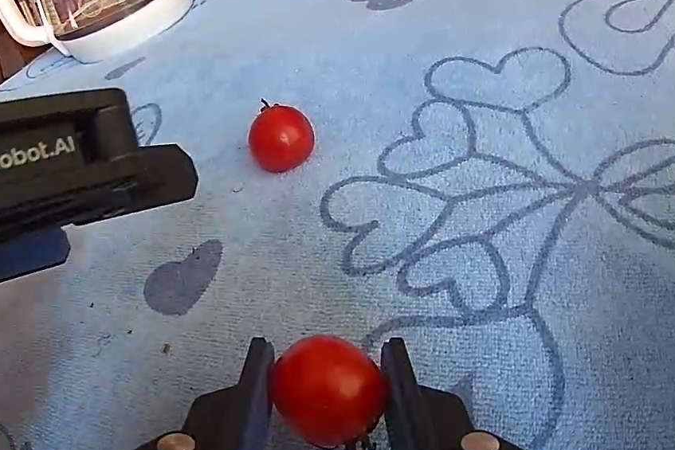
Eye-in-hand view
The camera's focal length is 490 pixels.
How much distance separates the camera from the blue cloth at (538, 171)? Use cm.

From where the picture was taken, the blue cloth at (538, 171) is about 17.9 centimetres away.

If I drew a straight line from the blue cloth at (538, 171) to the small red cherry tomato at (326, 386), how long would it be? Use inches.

As the crow flies, the blue cloth at (538, 171) to the small red cherry tomato at (326, 386) is 4.9 inches.

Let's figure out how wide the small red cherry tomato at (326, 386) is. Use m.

To fit around the small red cherry tomato at (326, 386), the fingers should spread 0.024 metres.

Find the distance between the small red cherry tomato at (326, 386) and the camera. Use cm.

The camera sees the small red cherry tomato at (326, 386) at a depth of 10.5 centimetres.

